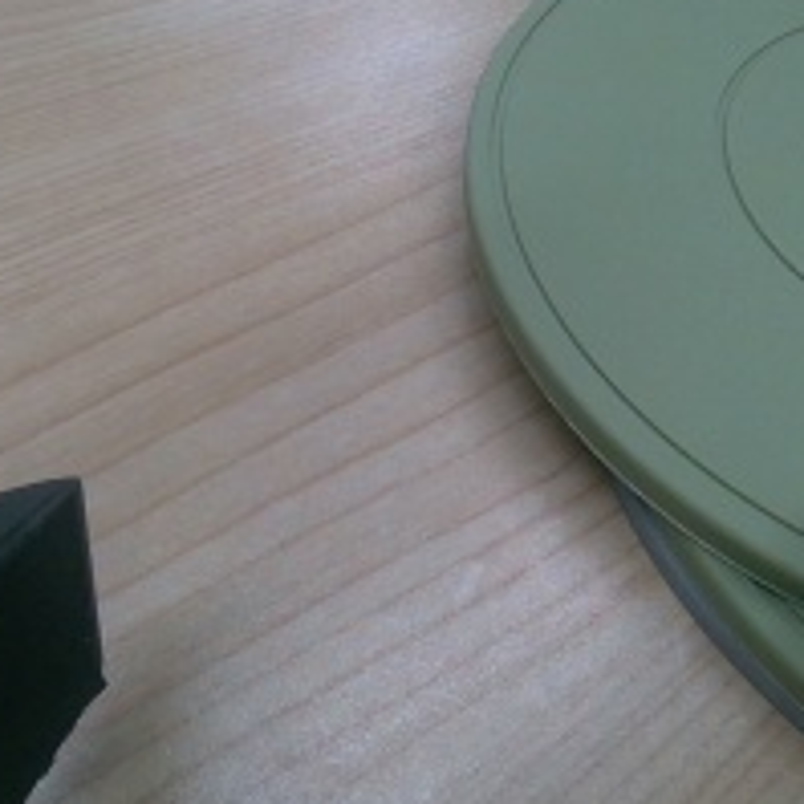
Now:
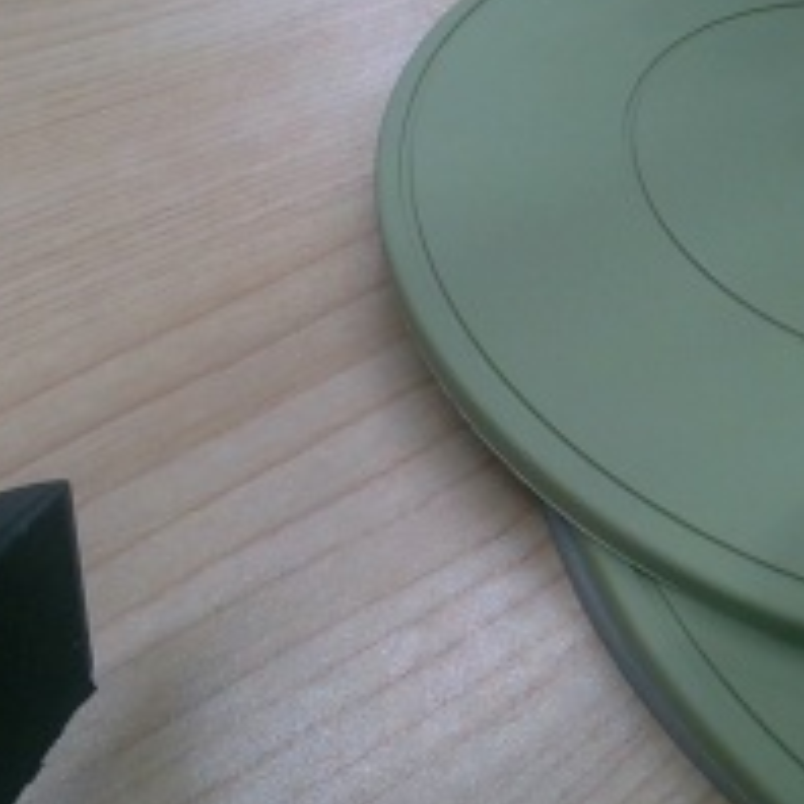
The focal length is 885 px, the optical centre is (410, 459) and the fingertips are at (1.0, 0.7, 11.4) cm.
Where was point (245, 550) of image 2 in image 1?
[309, 487]
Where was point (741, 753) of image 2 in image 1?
out of view
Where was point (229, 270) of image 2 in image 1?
[283, 225]
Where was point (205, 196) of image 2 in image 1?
[257, 156]
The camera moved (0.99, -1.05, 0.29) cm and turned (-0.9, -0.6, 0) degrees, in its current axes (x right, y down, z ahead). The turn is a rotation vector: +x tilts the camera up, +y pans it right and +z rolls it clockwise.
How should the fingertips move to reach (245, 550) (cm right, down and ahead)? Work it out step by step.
Same point in image 1: (309, 487)
Lens distortion: small
Corrected for the turn = (309, 487) rotated by (0.9, 0.6, 0) degrees = (318, 473)
Disparity in y = 473 - 550 = -77 px
Pixels from centre = 473 - 459 = 14 px
Depth = (focal length · move down - pixels from centre · move ahead) / disparity = (885 · (-1.05) - 14 · 0.29) / (-77) = (-929.25 - 4.06) / (-77) = -933.31 / (-77) = 12.1 cm
Right of the camera = (x - centre x) · depth / focal length = (245 - 410) · 12.1 / 885 = -2.3 cm
Down from the camera = (y - centre y) · depth / focal length = (550 - 459) · 12.1 / 885 = 1.2 cm
From the fingertips = (right, down, depth) - fingertips = (-2.3, 1.2, 12.1) - (1.0, 0.7, 11.4) = (-3.3, 0.5, 0.7) cm
Would closing now pinch that exact spot? maybe
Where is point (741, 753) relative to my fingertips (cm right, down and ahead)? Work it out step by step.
Same point in image 1: out of view, so can't triangulate
Depth ≈ 10.1 cm
Right of the camera = (x - centre x) · depth / focal length = (741 - 410) · 10.1 / 885 = 3.8 cm
Down from the camera = (y - centre y) · depth / focal length = (753 - 459) · 10.1 / 885 = 3.4 cm
From the fingertips = (right, down, depth) - fingertips = (3.8, 3.4, 10.1) - (1.0, 0.7, 11.4) = (2.8, 2.7, -1.3) cm
Would closing now pinch that exact spot? no
